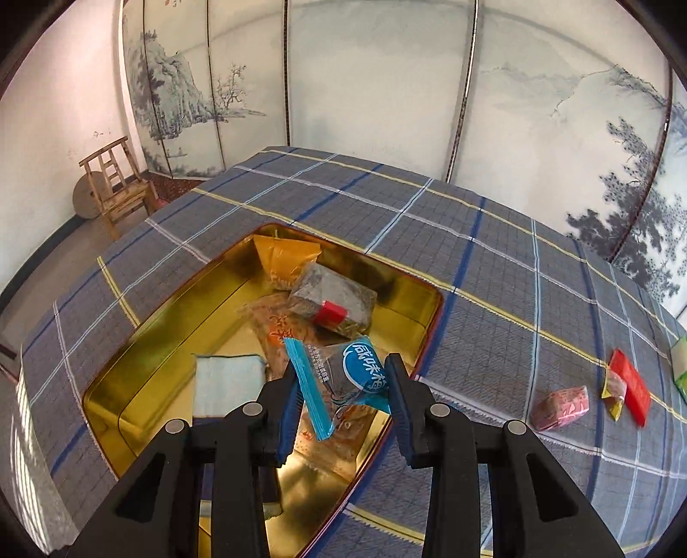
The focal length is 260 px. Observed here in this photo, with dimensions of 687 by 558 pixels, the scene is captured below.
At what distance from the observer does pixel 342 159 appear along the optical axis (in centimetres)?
50.0

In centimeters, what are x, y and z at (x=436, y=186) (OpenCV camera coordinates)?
(16.5, -18.8, 42.9)

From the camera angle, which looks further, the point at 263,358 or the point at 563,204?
the point at 563,204

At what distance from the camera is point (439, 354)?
0.207 m

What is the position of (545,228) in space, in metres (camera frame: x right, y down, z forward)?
(0.366, -0.114, 0.371)

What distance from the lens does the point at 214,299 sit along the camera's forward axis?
0.719 feet

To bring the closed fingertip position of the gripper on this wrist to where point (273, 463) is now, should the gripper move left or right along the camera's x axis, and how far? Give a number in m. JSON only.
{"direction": "left", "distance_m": 0.022}

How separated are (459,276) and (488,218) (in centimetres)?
17.3

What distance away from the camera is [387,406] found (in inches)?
4.28

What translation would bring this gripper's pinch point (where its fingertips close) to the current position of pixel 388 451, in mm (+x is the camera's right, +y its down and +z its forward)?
(28, 72, 24)

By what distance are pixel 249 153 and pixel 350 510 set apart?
1.091m

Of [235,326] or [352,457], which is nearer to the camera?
[352,457]

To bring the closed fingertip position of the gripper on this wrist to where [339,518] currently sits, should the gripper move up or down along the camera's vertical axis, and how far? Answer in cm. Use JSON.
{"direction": "down", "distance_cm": 10.7}

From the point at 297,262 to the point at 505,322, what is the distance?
0.209 metres

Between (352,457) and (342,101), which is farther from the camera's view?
(342,101)

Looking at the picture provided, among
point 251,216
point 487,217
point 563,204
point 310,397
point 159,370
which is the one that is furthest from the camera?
point 563,204

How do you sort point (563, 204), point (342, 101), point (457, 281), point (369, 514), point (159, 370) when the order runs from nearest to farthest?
point (369, 514), point (159, 370), point (457, 281), point (563, 204), point (342, 101)

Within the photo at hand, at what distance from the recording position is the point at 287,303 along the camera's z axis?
0.194 m

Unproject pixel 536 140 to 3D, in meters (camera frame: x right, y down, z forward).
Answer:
(0.416, -0.325, 0.388)

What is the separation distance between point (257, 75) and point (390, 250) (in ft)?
2.637

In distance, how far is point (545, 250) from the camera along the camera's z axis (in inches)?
12.75

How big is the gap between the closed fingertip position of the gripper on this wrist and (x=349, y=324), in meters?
0.069

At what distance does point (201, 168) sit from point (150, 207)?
680 millimetres

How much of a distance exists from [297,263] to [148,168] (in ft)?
6.527

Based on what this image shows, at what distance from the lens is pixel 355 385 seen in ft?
0.339

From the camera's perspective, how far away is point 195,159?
1.089m

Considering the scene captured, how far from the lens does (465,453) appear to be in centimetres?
5.5
